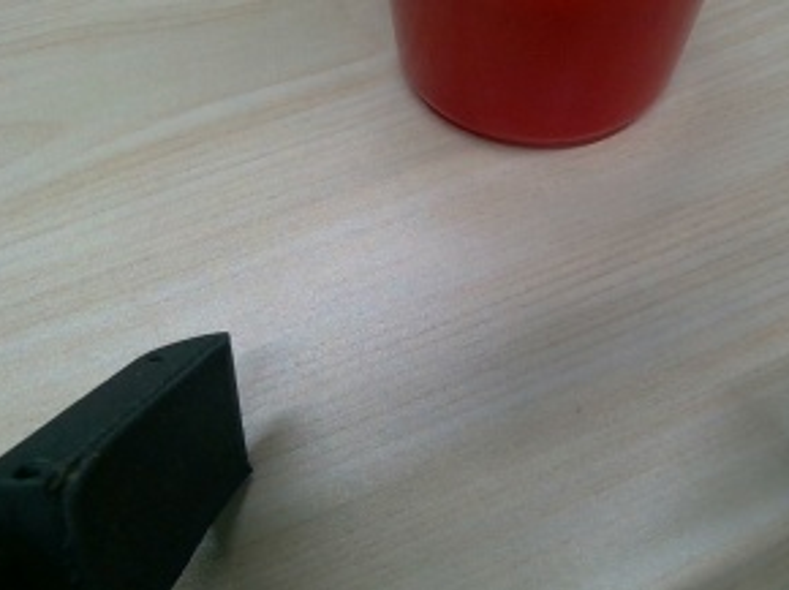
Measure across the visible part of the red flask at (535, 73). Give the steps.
Actual span ≈ 5.7 cm
Edges: (404, 73), (670, 73)
Span in the image = 670 - 404 = 266 px
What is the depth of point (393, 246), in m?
0.117
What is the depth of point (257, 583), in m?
0.090
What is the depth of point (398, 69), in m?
0.138
